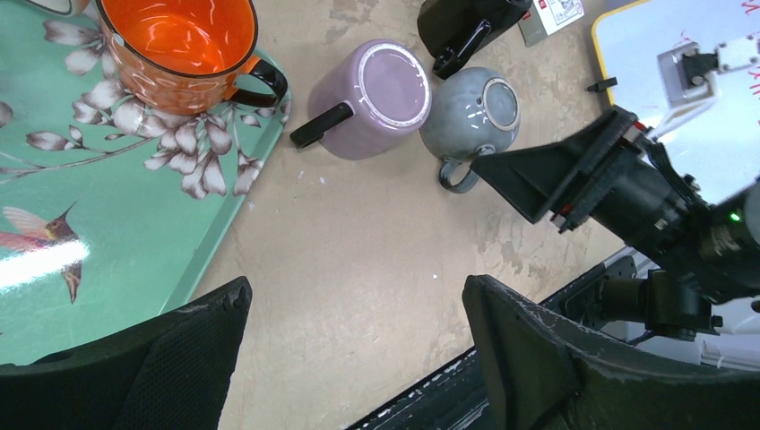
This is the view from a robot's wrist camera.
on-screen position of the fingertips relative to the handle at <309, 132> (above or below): Below.
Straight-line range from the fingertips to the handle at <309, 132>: 20 cm.
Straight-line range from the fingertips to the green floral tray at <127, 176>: 23 cm.
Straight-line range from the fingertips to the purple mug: 20 cm.
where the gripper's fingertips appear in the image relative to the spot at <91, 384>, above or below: Above.
